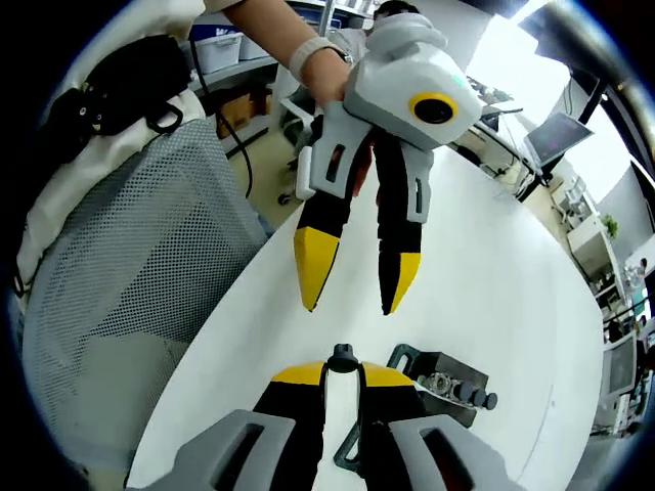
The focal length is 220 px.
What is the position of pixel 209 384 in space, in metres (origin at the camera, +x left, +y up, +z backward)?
(0.128, -0.125, -0.163)

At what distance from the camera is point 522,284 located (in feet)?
0.985

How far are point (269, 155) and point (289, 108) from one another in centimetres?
75.8

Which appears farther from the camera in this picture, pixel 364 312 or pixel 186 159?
pixel 364 312

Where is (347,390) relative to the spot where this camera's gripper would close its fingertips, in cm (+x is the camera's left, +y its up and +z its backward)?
(-0.7, -6.9, -6.2)

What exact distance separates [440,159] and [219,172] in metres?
0.456

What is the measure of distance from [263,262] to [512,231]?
0.496 metres

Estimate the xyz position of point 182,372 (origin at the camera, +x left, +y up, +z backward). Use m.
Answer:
(0.160, -0.119, -0.160)

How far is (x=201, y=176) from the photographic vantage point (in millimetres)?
163

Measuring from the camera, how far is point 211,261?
214 millimetres

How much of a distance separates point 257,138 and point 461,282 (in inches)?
70.56

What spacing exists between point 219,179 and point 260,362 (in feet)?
0.601

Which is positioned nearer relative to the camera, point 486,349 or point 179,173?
point 179,173

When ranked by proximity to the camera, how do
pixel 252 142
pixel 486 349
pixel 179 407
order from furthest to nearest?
pixel 252 142 → pixel 486 349 → pixel 179 407

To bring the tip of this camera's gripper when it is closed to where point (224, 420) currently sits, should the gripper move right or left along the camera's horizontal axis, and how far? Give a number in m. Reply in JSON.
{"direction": "left", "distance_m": 0.039}

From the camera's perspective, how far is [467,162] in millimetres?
458

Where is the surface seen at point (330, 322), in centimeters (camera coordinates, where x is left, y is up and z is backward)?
(0.7, -6.6, -21.7)

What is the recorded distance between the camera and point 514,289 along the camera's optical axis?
0.948 feet

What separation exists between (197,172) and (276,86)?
0.919 metres

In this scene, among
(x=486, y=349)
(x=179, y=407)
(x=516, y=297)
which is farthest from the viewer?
(x=516, y=297)

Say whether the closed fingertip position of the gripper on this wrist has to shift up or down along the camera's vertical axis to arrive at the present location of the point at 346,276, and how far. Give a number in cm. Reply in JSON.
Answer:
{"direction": "up", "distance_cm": 4.2}

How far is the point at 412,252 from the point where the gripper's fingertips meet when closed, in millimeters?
87

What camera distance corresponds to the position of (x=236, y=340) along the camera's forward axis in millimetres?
191

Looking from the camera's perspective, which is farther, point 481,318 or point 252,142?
point 252,142

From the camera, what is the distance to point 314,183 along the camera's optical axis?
0.115 meters

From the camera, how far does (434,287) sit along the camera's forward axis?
259 mm

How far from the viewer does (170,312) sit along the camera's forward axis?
0.612ft
